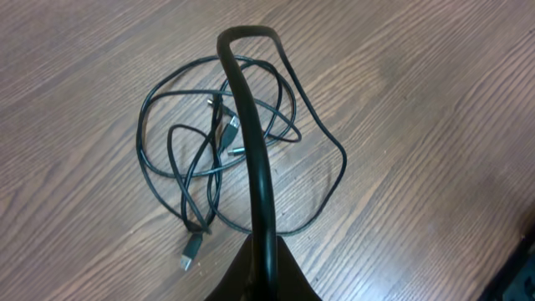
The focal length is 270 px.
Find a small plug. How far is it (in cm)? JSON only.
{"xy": [192, 247], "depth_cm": 32.1}
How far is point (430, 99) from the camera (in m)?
0.407
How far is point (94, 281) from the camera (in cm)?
30.6
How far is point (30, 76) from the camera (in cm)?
33.7
